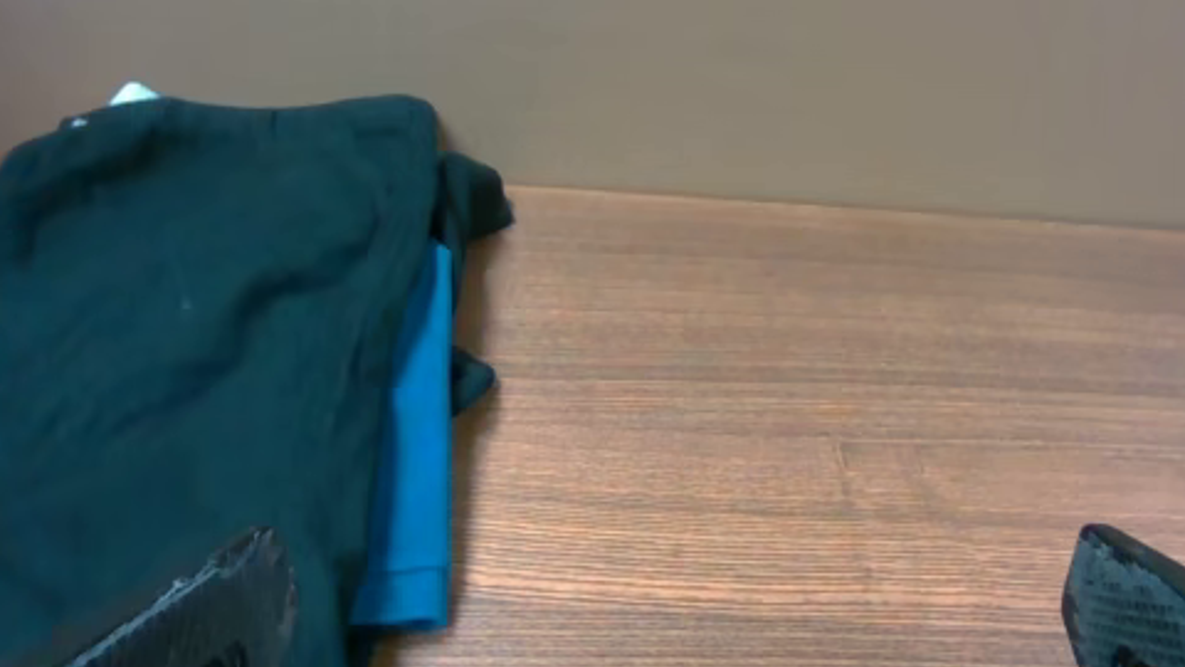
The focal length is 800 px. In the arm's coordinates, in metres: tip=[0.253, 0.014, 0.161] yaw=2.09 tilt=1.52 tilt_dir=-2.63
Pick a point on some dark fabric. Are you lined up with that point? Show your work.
Dark fabric: pixel (149, 305)
Where the gripper would land if lowered vertically: below the image
Error right in the image: about -0.218 m
Error up in the image: about 0.223 m
Image right, in the arm's axes = (cos(yaw), sin(yaw)) = (cos(2.09), sin(2.09)) = (-0.496, 0.868)
Image up, in the arm's axes = (-sin(yaw), cos(yaw)) = (-0.868, -0.496)
Move = error right * image right + error up * image up = -0.218 * (-0.496, 0.868) + 0.223 * (-0.868, -0.496) = (-0.085, -0.300) m
Target = tip + move = (0.253, 0.014) + (-0.085, -0.300) = (0.168, -0.286) m
Distance to move = sqrt((-0.085)^2 + (-0.300)^2) = 0.312 m
Lined up (within 0.02 m)? 0.312 >= 0.02, so no
